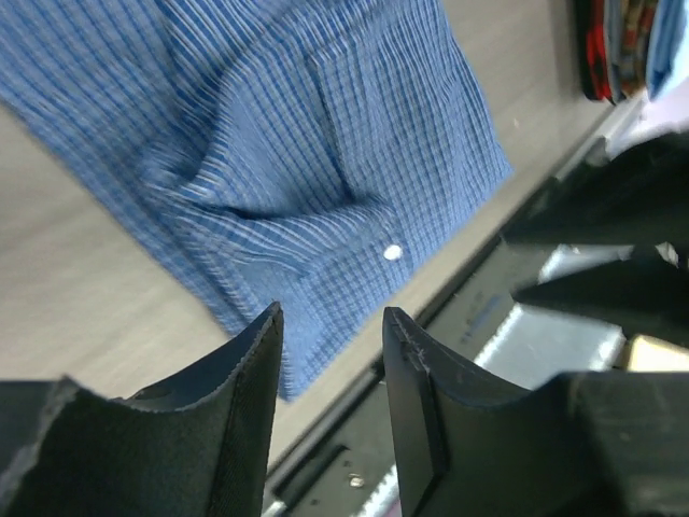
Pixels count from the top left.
Hey, the gripper's getting a bit close to the white button at 393,252 — which way should it scoot sideways to back off?
Left
What should the robot do to move the white button at 393,252 to where the cloth at 291,150 is? Give the distances along the camera's left/right, up/down and forward/back. (Unit: inches)
Left 2.6 inches; up 2.2 inches; back 2.9 inches
